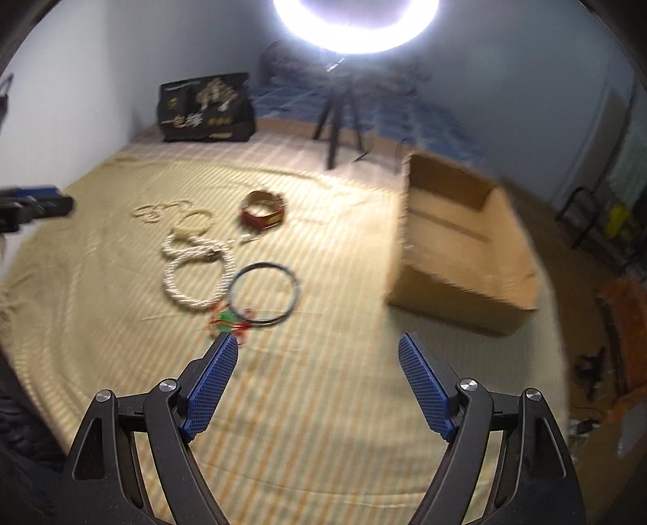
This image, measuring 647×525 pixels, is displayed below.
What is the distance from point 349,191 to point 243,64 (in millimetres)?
956

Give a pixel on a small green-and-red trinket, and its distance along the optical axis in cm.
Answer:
[228, 318], 21.9 cm

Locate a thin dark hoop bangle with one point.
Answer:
[263,292]

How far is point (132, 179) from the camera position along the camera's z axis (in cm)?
34.8

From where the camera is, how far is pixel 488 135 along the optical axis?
3.997 feet

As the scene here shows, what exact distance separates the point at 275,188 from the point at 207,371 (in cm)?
30.8

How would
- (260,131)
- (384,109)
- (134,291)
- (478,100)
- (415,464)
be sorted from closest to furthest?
(415,464) < (134,291) < (260,131) < (384,109) < (478,100)

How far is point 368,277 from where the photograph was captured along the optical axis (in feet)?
0.863

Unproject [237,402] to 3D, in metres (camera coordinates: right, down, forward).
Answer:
(-0.066, 0.109, 0.174)

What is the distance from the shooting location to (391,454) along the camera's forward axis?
0.505 feet

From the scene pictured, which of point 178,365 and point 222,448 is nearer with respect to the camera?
point 222,448

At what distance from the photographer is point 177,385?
70 millimetres

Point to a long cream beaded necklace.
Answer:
[194, 270]

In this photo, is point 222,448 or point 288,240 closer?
point 222,448

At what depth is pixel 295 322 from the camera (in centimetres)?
22.4

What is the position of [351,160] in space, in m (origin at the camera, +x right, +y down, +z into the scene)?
(0.063, -0.204, 0.437)

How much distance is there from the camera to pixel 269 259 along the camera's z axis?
26.6 centimetres

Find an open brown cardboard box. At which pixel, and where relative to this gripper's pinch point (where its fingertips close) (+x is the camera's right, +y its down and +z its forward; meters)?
(457,250), offset (0.186, -0.060, 0.169)

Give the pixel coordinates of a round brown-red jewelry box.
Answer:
[263,212]

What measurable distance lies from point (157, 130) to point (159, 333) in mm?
613

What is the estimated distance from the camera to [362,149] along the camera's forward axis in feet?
1.541

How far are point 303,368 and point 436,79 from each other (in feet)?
5.604
